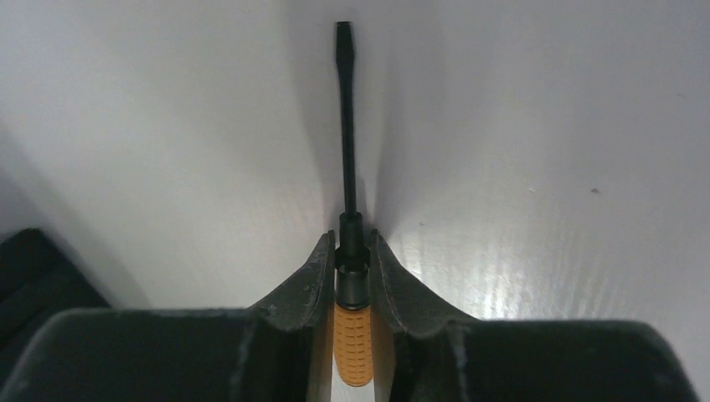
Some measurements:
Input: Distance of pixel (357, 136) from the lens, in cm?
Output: 13.0cm
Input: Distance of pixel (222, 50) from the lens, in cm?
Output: 12.1cm
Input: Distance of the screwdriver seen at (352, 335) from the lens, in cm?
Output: 15.4cm
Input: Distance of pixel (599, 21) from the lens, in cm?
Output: 9.9cm
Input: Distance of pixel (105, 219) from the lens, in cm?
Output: 17.8cm
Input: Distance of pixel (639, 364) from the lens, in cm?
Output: 3.1cm
